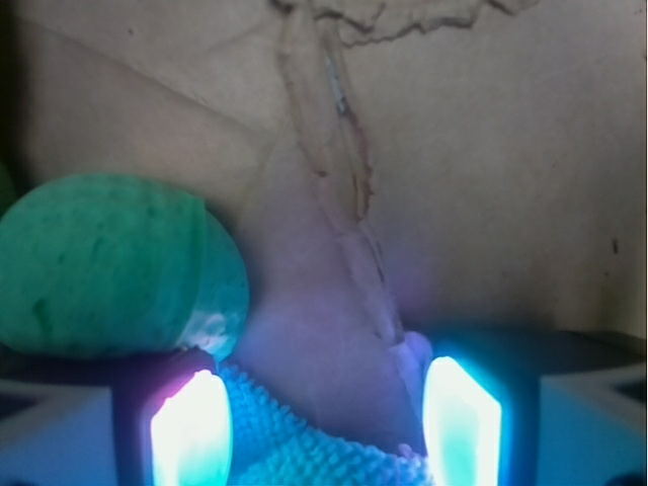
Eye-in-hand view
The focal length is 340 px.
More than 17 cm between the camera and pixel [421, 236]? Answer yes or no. No
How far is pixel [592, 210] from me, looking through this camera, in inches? 2.7
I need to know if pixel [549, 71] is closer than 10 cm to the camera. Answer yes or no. Yes
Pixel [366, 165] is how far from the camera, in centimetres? 6.7
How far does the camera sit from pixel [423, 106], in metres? 0.064
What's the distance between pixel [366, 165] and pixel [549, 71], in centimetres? 4.1
